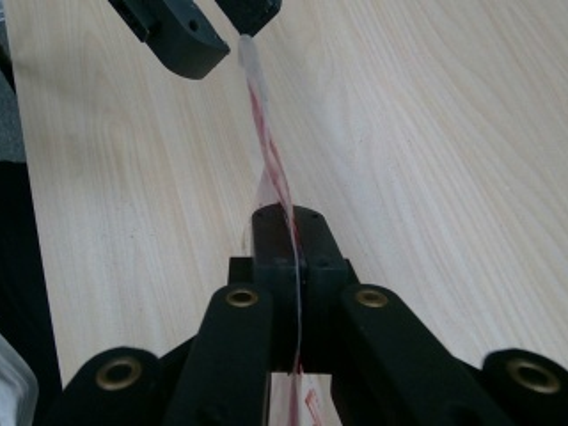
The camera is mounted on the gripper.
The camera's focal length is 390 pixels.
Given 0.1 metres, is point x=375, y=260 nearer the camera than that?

no

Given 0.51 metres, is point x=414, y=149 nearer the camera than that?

yes

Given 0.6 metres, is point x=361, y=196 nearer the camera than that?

yes

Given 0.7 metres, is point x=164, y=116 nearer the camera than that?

yes

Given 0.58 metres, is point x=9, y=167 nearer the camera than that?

yes

